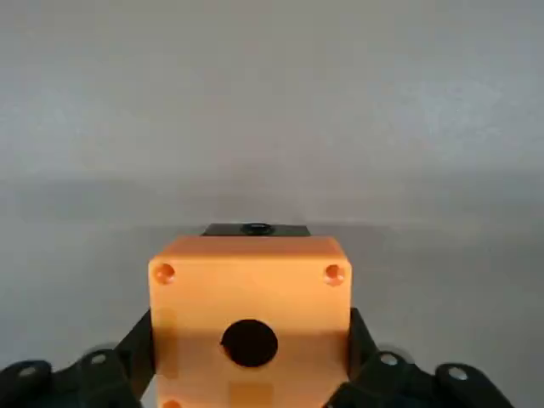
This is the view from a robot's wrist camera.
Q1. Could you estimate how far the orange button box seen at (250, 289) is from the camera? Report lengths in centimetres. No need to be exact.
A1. 12 cm.

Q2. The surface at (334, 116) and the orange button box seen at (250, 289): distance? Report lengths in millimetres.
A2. 138 mm.

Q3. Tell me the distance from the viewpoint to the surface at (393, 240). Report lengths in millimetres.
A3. 227 mm.

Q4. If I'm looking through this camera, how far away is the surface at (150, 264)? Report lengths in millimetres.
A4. 122 mm.

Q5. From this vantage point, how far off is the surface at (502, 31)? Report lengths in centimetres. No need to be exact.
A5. 21 cm.

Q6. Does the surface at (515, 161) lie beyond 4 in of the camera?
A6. Yes.

